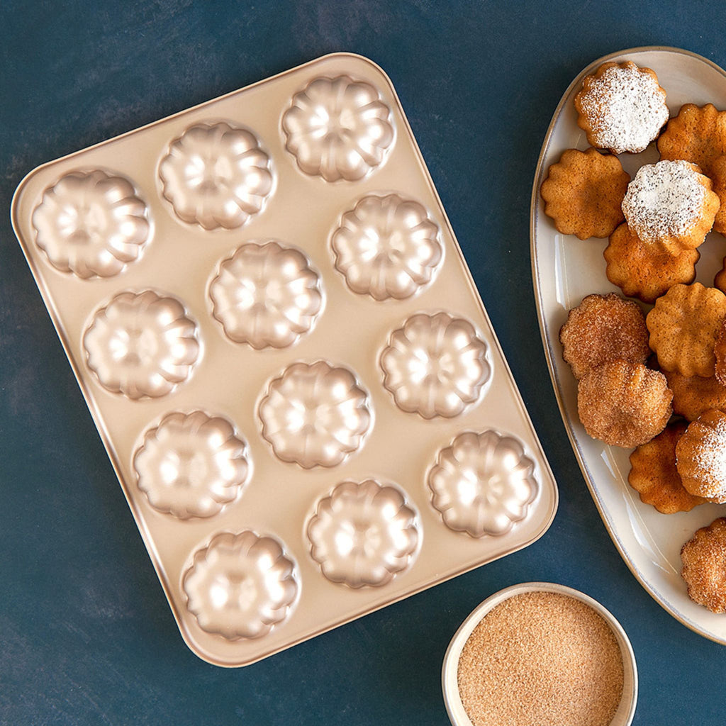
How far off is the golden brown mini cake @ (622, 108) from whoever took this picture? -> 0.621 m or so.
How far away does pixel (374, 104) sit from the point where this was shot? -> I'd say 0.628 m.
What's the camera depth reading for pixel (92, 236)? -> The depth is 0.622 m.
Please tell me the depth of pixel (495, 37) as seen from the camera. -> That's 0.663 m.
